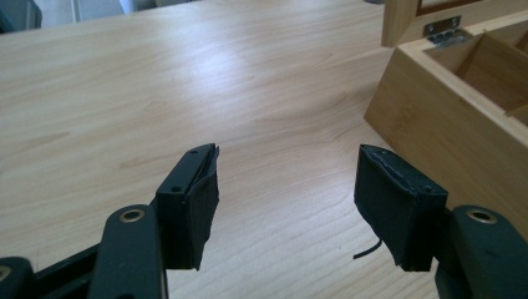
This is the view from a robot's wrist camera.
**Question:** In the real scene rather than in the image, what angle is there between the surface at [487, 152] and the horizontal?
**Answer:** 90°

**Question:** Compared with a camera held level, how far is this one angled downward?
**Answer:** 53°

